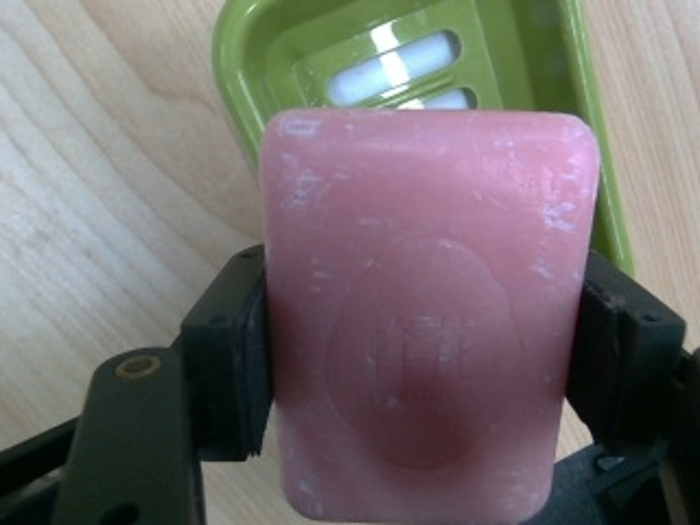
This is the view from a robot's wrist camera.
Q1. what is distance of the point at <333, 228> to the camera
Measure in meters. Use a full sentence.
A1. The point at <333, 228> has a depth from the camera of 0.075 m.

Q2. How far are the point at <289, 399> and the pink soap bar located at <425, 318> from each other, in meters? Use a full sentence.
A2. The real-world distance between the point at <289, 399> and the pink soap bar located at <425, 318> is approximately 0.029 m.

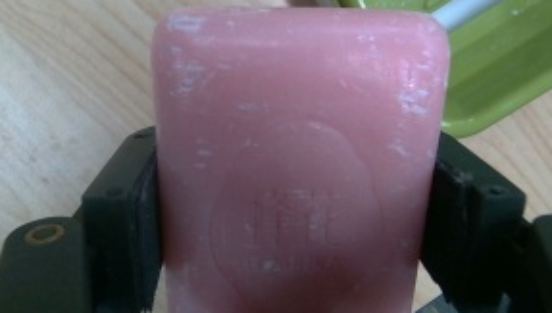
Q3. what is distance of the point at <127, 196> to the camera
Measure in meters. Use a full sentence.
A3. The point at <127, 196> has a depth from the camera of 0.069 m.

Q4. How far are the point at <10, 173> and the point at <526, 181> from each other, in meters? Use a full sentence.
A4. The real-world distance between the point at <10, 173> and the point at <526, 181> is approximately 0.212 m.

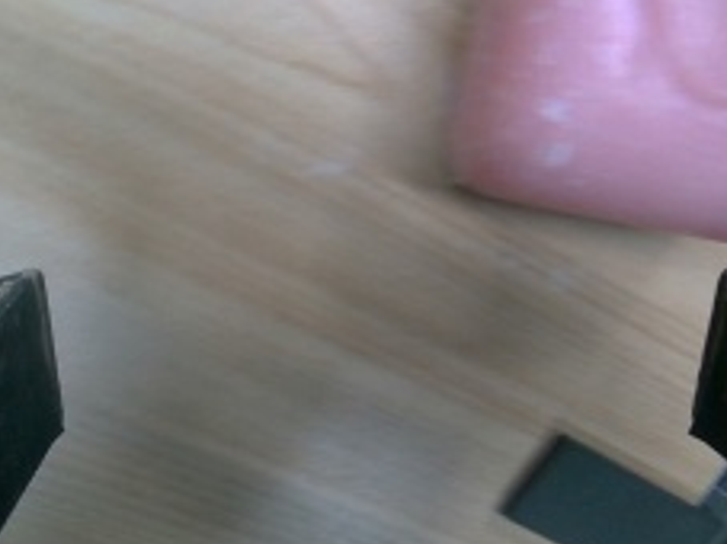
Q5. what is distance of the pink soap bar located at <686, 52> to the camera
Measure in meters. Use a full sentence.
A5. The pink soap bar located at <686, 52> has a depth from the camera of 0.086 m.

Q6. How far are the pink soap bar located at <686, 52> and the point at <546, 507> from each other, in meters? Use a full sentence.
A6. The real-world distance between the pink soap bar located at <686, 52> and the point at <546, 507> is approximately 0.088 m.

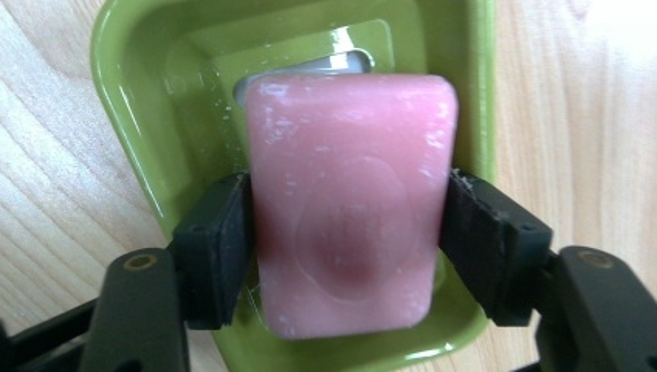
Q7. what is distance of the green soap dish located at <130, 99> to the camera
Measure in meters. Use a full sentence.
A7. The green soap dish located at <130, 99> has a depth from the camera of 0.073 m.

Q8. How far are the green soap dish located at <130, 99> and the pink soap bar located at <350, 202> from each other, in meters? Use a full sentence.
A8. The real-world distance between the green soap dish located at <130, 99> and the pink soap bar located at <350, 202> is approximately 0.053 m.

